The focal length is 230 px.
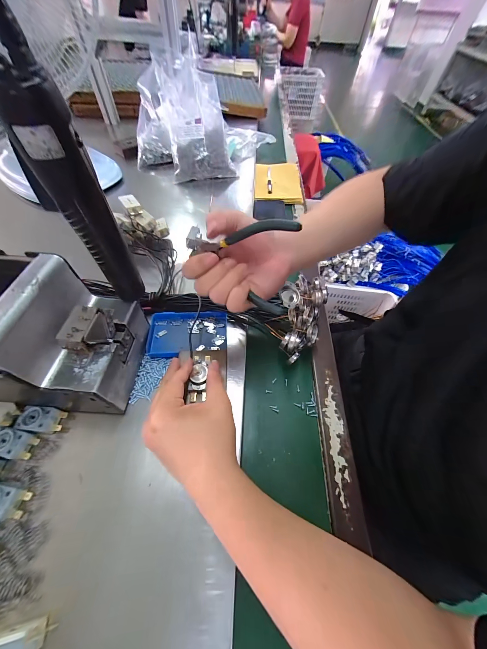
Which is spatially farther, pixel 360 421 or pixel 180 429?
pixel 360 421

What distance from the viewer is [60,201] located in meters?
0.18

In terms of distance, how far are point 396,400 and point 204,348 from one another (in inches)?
10.14

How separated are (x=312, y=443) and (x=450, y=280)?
250 millimetres

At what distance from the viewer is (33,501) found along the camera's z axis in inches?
9.50

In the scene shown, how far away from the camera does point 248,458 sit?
28.1 centimetres

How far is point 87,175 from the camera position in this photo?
17.5 centimetres

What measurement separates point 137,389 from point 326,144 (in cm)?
257.3

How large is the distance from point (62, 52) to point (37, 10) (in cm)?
9.4

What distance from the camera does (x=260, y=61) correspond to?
72.02 inches

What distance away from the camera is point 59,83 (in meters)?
0.82

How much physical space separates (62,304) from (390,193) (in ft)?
1.40

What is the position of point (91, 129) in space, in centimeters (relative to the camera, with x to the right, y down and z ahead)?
(-57.3, -73.7, 87.8)

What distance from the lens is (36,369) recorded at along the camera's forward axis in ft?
0.75

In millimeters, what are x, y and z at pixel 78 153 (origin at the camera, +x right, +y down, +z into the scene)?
(-115, -120, 162)

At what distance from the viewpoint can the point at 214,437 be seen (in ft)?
0.73

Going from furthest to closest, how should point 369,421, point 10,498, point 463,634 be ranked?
1. point 369,421
2. point 10,498
3. point 463,634

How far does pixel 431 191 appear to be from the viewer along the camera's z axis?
0.27 metres

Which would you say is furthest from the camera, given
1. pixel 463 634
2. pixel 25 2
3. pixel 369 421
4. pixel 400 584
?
pixel 25 2

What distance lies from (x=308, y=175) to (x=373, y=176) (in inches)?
61.74

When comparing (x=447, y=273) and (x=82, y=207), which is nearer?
(x=82, y=207)

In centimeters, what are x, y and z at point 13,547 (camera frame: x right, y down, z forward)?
(-21.7, 21.0, 21.9)

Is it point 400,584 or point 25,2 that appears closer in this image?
point 400,584
